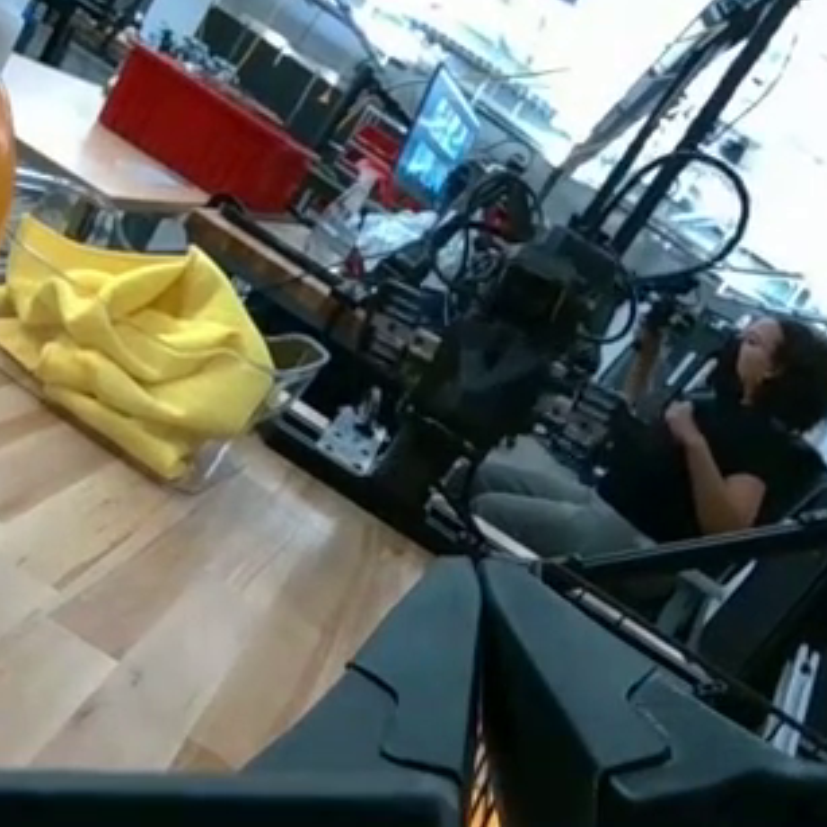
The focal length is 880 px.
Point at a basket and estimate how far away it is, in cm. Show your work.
Pixel: (187, 119)
Edge pixels: (117, 76), (296, 191)
Size in the image = √((296 - 117)² + (191 - 76)²) = 213 px
True size ≈ 53.1 cm
Distance from the camera = focal length × true size / size in the image = 880 × 53.1 / 213 = 219.4 cm
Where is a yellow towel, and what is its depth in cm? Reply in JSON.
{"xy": [125, 324], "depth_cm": 60.7}
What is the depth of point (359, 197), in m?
2.336
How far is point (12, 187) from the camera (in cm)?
35.1
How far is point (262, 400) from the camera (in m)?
0.633
